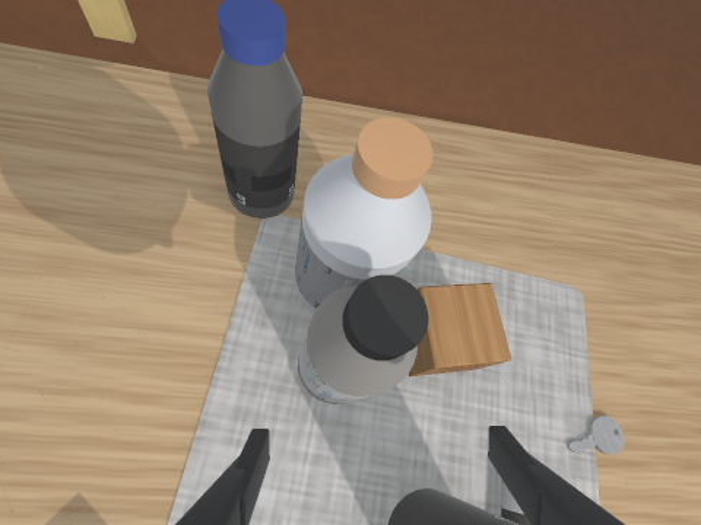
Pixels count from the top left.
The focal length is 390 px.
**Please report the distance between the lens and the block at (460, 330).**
It's roughly 234 millimetres from the lens.

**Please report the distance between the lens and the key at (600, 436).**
It's roughly 273 millimetres from the lens.

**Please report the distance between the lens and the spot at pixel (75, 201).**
It's roughly 274 millimetres from the lens.

